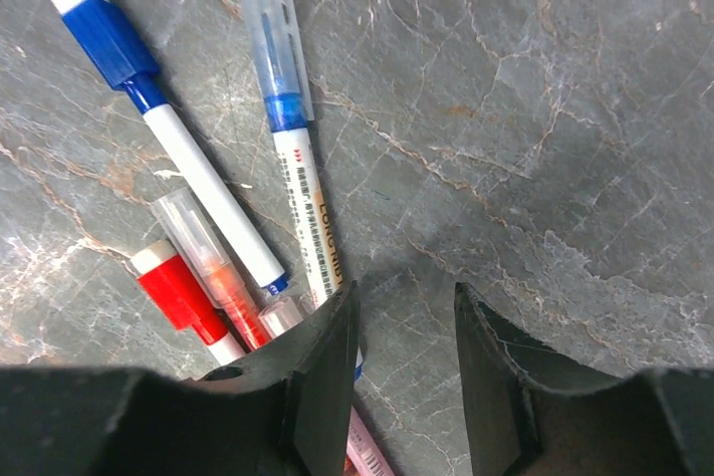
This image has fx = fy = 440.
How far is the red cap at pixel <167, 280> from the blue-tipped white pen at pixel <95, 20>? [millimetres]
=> Roughly 81 mm.
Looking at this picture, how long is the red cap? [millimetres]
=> close to 40 mm
